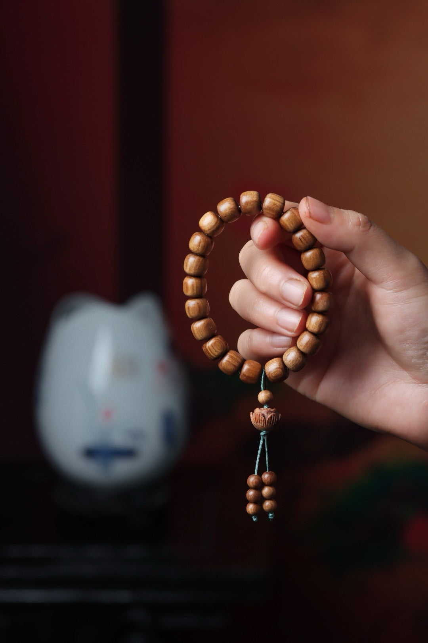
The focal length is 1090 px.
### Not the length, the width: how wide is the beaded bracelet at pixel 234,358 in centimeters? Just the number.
5.5

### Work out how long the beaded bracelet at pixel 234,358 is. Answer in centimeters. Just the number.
13.4

